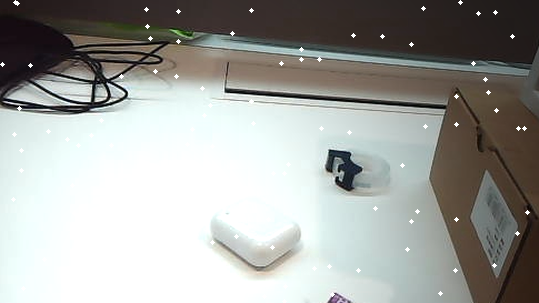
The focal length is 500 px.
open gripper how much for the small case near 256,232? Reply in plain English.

I'd estimate 5.4 centimetres.

